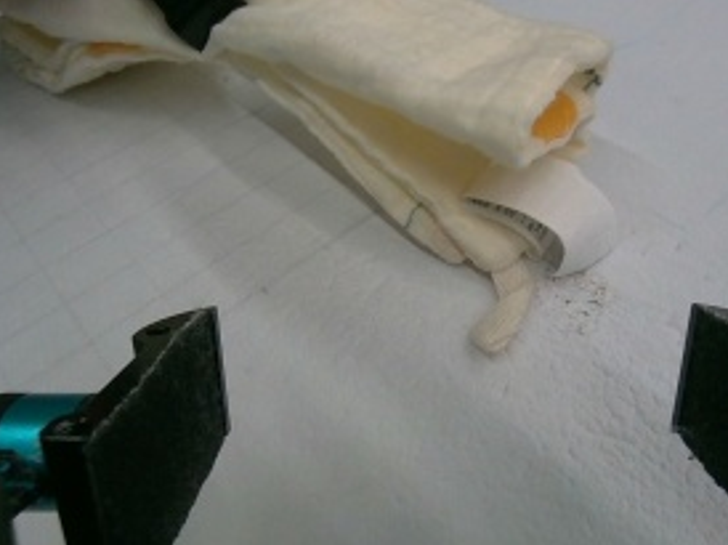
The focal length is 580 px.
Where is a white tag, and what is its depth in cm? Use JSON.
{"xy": [540, 198], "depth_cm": 16.2}
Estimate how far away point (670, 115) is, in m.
0.206
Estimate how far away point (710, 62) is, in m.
0.223
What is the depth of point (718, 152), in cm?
19.3
